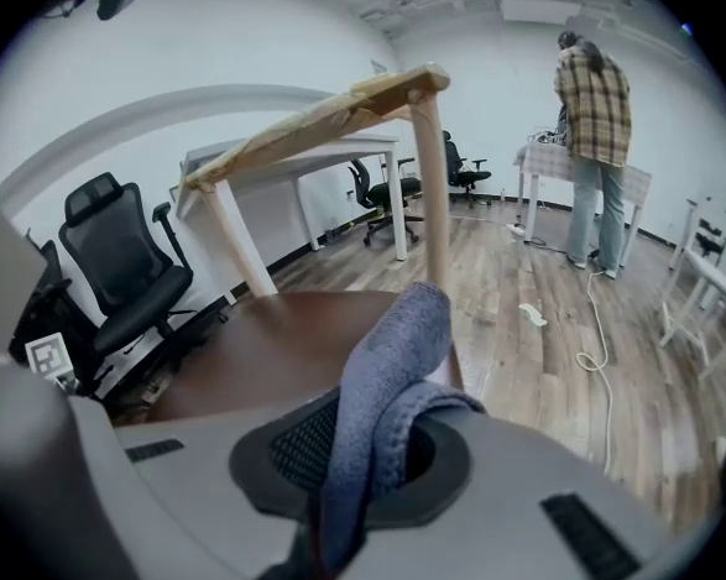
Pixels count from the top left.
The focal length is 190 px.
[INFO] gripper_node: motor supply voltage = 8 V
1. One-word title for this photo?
Workroom
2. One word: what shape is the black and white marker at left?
Square
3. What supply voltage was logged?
8 V
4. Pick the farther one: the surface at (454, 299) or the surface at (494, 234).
The surface at (494, 234).
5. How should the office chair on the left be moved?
Roll it gently by its back
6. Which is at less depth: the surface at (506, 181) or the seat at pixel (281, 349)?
The seat at pixel (281, 349).
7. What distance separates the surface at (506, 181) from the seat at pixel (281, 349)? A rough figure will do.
Roughly 346 centimetres.
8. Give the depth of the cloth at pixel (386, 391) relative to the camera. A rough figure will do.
Roughly 8 centimetres.
